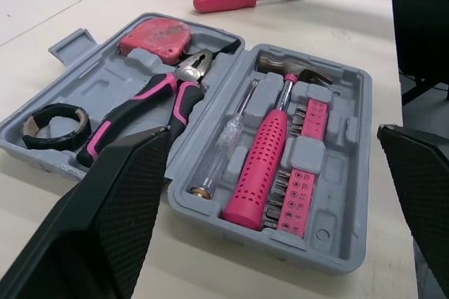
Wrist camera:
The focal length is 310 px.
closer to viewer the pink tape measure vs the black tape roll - The black tape roll
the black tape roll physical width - 4.4 centimetres
